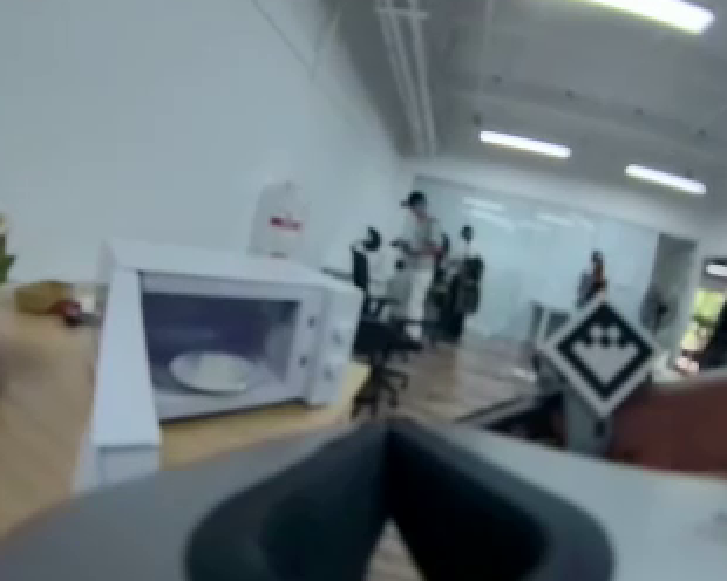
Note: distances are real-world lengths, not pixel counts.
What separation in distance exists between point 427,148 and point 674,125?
141.18 inches

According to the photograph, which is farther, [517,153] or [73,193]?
[517,153]

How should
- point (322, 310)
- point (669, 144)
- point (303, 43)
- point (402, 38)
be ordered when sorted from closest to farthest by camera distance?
point (322, 310), point (303, 43), point (402, 38), point (669, 144)

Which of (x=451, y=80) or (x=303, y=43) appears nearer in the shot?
(x=303, y=43)

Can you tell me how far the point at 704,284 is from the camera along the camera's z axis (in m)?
4.350

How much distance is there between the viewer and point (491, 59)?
3.634 metres

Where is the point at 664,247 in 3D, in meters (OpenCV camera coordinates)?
(4.784, -0.569, 4.528)

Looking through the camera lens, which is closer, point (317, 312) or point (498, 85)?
point (317, 312)

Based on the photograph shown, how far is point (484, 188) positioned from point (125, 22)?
16.548 ft

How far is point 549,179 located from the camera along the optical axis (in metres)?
4.827

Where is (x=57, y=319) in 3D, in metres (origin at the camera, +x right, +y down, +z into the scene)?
(-0.746, 0.091, 0.724)

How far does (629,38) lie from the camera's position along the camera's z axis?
7.921 ft

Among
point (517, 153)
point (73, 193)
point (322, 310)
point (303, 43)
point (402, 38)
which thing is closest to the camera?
point (322, 310)

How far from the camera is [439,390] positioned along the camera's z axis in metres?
2.843

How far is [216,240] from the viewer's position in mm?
1723

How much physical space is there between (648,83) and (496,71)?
1.911m

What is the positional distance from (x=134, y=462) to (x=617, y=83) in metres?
5.057

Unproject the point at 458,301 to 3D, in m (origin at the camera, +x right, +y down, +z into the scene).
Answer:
(1.178, 0.144, 4.319)

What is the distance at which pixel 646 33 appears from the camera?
225.2cm

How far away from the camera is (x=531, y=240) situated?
4.936 meters

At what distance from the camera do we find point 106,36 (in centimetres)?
80.2

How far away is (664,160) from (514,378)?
14.162ft

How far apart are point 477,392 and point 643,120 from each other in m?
4.227
